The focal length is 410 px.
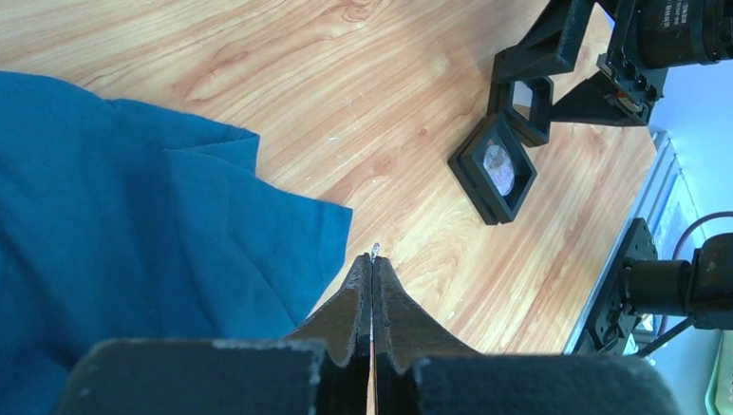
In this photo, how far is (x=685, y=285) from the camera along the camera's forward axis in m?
0.420

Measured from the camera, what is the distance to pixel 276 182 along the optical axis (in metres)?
0.240

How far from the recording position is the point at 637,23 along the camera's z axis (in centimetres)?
28.3

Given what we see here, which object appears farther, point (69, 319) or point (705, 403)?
point (705, 403)

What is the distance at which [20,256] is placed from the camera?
15.6 cm

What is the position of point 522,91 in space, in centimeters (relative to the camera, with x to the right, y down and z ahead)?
(14.3, -10.6, 37.4)

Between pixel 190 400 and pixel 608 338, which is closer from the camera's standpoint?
pixel 190 400

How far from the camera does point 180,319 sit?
181mm

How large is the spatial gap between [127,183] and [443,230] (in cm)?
21.3

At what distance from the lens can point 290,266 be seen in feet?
0.737

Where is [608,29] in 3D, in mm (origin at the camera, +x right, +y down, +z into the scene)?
(324, -239, 543)

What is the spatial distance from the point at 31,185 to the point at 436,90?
0.869 feet

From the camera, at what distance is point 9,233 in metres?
0.153

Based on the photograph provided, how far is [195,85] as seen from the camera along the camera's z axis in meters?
0.219

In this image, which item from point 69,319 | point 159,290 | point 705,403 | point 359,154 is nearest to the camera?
point 69,319

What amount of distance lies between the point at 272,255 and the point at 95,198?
0.084m

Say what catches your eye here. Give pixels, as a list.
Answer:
- brooch (375, 248)

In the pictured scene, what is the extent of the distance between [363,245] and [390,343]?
0.637ft
